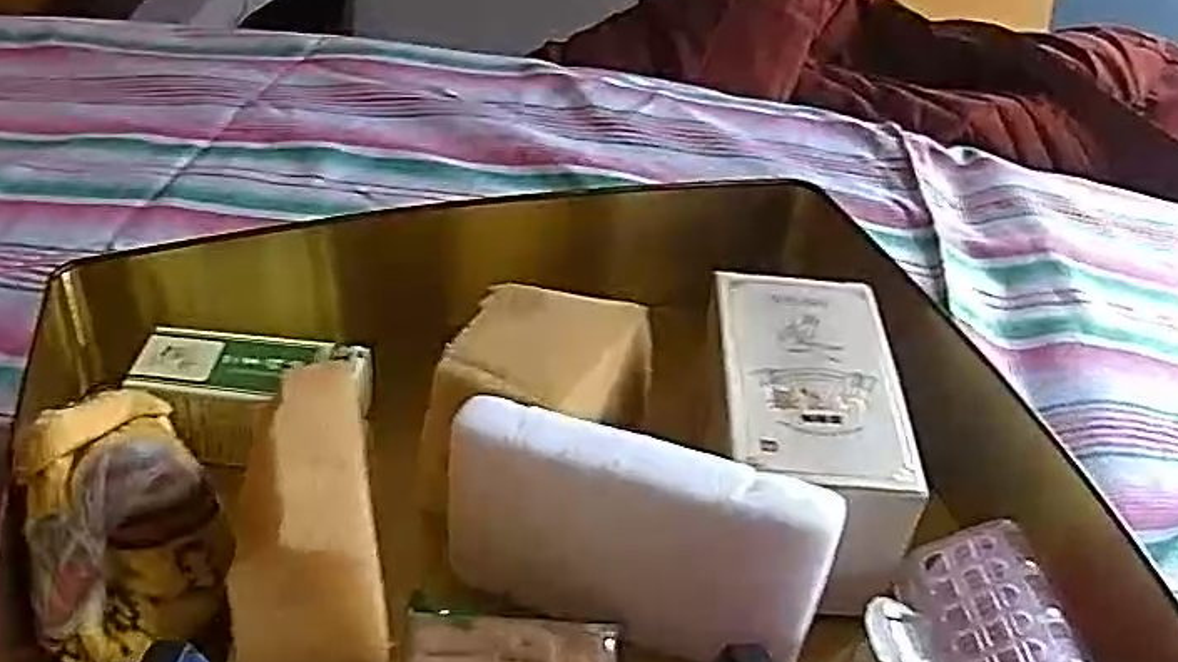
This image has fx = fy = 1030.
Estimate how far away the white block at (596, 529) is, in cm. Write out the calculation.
Actual span ≈ 9.4 cm
Opposite edges: (448, 486), (820, 595)
Apparent span = √((820 − 448)² + (595 − 486)²) = 388 px
Distance = focal length × actual span / apparent span = 1030 × 9.4 / 388 = 25.0 cm
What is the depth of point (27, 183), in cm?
47.4
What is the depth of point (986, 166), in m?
0.506
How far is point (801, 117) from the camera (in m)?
0.527
